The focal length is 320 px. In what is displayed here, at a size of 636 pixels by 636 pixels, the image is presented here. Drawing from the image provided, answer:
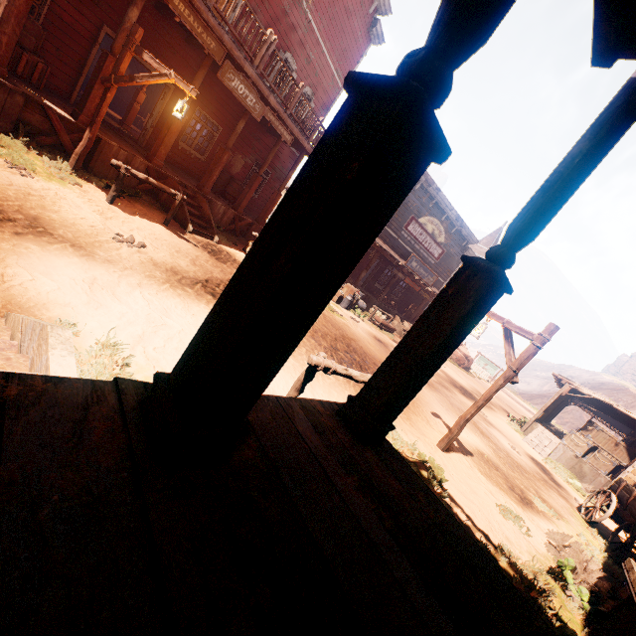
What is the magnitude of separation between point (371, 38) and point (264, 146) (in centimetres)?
793

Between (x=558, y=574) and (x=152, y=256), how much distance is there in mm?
8804

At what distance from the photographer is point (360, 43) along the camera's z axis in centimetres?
1586

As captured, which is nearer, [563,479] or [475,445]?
[475,445]

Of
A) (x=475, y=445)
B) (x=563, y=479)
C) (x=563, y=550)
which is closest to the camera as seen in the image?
(x=563, y=550)

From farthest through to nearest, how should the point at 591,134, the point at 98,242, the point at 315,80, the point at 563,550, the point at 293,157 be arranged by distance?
1. the point at 293,157
2. the point at 315,80
3. the point at 563,550
4. the point at 98,242
5. the point at 591,134

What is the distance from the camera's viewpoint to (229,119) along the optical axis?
43.3ft

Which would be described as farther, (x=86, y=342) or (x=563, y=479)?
(x=563, y=479)

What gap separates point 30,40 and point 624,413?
24.7 m

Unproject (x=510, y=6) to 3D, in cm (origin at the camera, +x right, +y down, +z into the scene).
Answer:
(65, -105, 107)

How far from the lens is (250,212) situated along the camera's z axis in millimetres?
17484

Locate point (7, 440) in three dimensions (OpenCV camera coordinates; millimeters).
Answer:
(-1000, 395, 1024)

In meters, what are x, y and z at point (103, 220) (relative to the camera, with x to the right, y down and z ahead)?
(-4.05, -1.85, 6.01)

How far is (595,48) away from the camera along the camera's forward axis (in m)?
2.59

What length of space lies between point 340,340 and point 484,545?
607 cm

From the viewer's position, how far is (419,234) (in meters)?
21.9

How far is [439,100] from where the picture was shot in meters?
1.13

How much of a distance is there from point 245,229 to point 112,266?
10.0 metres

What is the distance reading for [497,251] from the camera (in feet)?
7.63

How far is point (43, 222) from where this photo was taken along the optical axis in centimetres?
453

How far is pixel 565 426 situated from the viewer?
50188 millimetres

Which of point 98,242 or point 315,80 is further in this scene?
point 315,80

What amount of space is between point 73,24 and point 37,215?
24.8ft
